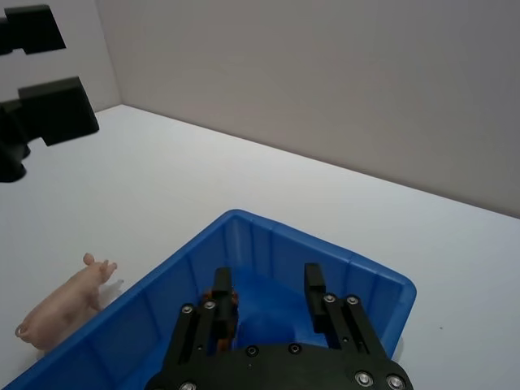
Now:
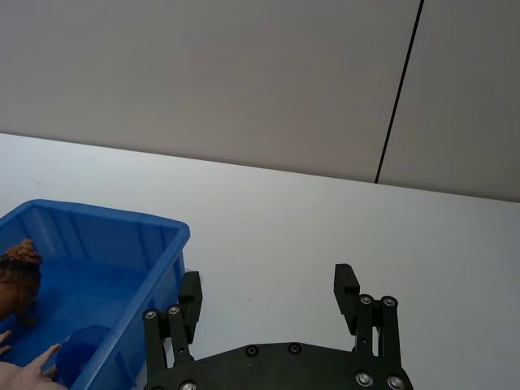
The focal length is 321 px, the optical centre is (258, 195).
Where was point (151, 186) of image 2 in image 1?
[331, 201]
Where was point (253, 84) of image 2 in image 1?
[487, 97]
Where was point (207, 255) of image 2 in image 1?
hidden
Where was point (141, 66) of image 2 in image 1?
[344, 67]
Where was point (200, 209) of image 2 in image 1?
[390, 242]
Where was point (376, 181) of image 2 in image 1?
out of view
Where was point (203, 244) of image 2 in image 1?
hidden
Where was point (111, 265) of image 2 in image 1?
[296, 293]
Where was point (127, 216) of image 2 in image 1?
[336, 252]
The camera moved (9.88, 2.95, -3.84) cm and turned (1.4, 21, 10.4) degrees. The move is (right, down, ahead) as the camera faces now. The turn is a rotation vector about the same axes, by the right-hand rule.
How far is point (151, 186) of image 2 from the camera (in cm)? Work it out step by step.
Match in image 1: (331, 201)
Lens distortion: small
With the camera's turn undone = (331, 201) rotated by (-1.4, -21, -10.4) degrees = (213, 206)
Shift in x = 213 - 151 = 62 px
Pixels from centre = 213 - 258 = -45 px
Depth = (focal length · move right - pixels from centre · move ahead) / shift = (321 · 9.88 - (-45) · (-3.84)) / 62 = (3171.48 - 172.8) / 62 = 2998.68 / 62 = 48.4 cm
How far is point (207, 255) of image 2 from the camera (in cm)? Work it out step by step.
Match in image 1: hidden, so can't triangulate
Depth by eye ≈ 37.1 cm
